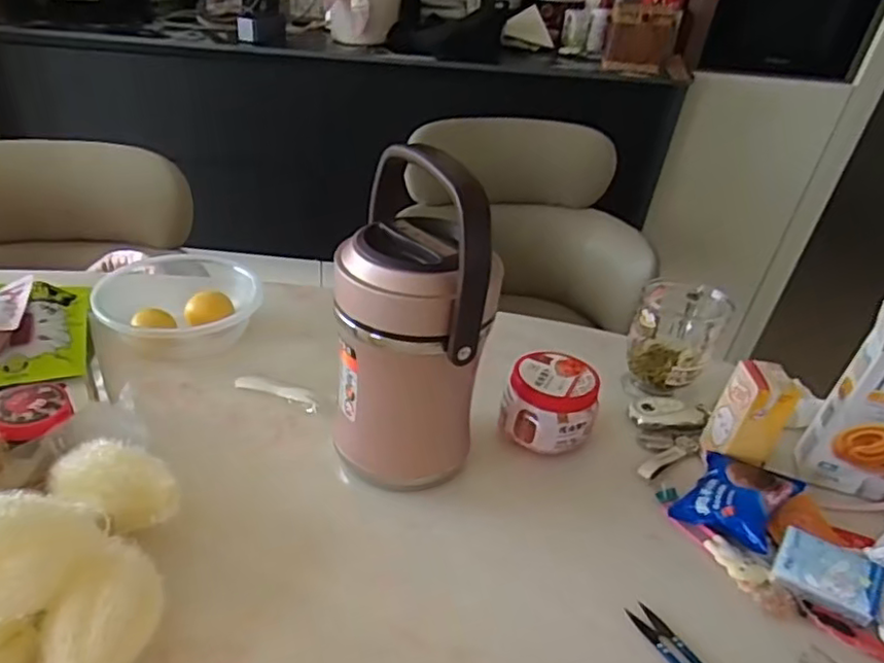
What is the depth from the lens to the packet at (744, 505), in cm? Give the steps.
Edge pixels: (668, 506), (774, 548)
True size parallel to the image plane: about 10.4 cm
Size in the image = sqrt((774 - 668)^2 + (548 - 506)^2) = 114 px
Focal length: about 640 px
Distance from the camera = focal length * true size / size in the image = 640 * 10.4 / 114 = 58.4 cm
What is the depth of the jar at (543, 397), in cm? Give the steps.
Edge pixels: (549, 350), (549, 455)
True size parallel to the image plane: about 10.8 cm
Size in the image = 455 - 350 = 105 px
Distance from the camera = focal length * true size / size in the image = 640 * 10.8 / 105 = 65.8 cm
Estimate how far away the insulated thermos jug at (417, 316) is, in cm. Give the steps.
Edge pixels: (417, 145), (417, 490)
True size parallel to the image plane: about 30.1 cm
Size in the image = 490 - 145 = 345 px
Distance from the camera = focal length * true size / size in the image = 640 * 30.1 / 345 = 55.8 cm
